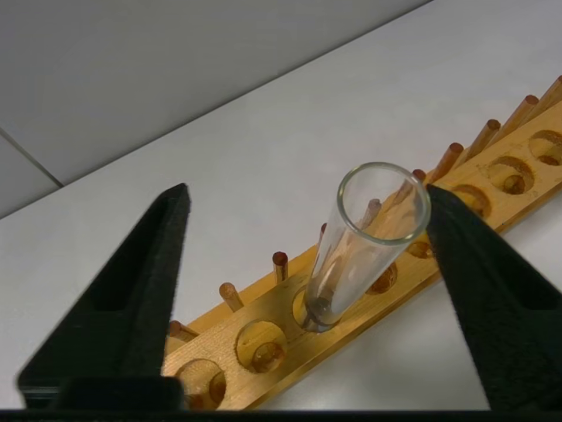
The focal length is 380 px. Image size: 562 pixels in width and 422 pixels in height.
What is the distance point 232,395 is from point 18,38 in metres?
0.217

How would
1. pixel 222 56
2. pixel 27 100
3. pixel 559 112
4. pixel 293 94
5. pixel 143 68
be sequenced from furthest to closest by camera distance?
pixel 293 94 → pixel 222 56 → pixel 143 68 → pixel 27 100 → pixel 559 112

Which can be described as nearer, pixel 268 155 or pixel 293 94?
pixel 268 155

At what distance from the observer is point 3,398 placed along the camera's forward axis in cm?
23.1

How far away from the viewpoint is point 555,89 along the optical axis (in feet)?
0.772

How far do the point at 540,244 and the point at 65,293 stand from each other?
0.330 metres

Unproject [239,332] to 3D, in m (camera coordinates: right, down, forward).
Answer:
(-0.017, 0.051, 0.158)

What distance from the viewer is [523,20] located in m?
0.360

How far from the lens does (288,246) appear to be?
26.7 centimetres

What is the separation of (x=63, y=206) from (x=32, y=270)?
52 mm

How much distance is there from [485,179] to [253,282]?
15.2cm

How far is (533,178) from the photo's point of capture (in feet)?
0.621

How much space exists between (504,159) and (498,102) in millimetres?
154

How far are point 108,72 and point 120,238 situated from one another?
116 millimetres

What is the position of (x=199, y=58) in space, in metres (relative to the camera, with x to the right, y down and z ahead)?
(-0.061, -0.114, 0.279)

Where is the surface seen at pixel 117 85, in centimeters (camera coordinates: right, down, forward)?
(-11.4, -8.7, 25.8)

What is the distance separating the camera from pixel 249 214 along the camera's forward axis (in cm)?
28.0

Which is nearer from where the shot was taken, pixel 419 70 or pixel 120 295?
pixel 120 295

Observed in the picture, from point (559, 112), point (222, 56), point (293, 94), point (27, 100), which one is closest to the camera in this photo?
point (559, 112)

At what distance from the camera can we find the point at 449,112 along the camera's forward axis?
0.315 m

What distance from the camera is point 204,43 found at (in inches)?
10.69

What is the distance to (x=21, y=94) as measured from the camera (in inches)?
8.92

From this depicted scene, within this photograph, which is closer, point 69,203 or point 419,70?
point 69,203
